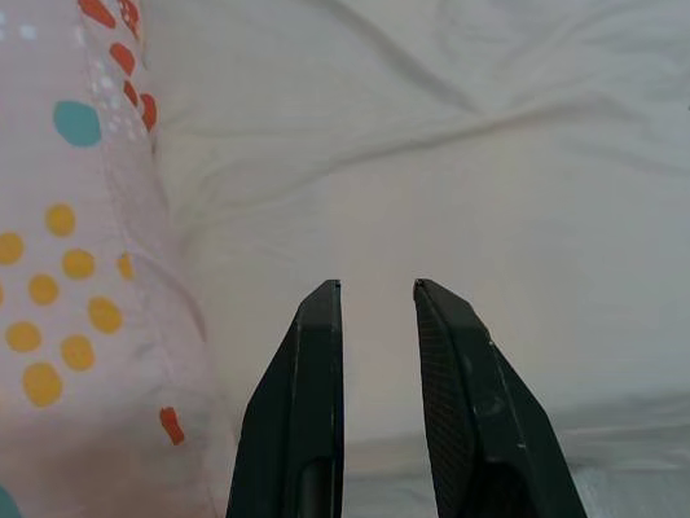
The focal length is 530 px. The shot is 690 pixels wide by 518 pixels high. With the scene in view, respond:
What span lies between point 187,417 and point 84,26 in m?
0.17

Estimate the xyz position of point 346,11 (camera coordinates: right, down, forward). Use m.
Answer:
(0.001, -0.154, 0.317)

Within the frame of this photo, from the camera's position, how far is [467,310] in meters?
0.09

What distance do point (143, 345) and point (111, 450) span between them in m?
0.03

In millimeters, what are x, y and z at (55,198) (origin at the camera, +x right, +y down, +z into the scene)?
(-101, -21, 178)

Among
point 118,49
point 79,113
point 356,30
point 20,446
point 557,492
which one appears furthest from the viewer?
point 356,30

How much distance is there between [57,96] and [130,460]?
0.445ft

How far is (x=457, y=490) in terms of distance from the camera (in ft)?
0.25

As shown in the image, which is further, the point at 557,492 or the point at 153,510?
the point at 153,510

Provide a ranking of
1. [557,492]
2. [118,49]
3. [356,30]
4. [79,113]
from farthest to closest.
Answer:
[356,30]
[118,49]
[79,113]
[557,492]

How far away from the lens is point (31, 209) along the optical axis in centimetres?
17.3

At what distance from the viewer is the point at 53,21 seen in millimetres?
209

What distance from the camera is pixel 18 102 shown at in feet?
0.61

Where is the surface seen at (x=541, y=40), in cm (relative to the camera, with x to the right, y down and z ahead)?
(11.6, -12.9, 30.4)

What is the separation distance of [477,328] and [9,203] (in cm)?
16.1

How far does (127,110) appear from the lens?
22.1 cm

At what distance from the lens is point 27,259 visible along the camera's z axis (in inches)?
6.63

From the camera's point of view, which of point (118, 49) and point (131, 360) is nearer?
point (131, 360)

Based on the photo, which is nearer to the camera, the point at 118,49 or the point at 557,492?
the point at 557,492

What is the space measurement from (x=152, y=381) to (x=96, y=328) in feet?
0.08

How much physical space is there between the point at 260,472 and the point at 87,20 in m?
0.23

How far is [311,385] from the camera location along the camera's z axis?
0.249 ft

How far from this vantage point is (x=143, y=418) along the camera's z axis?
170 mm
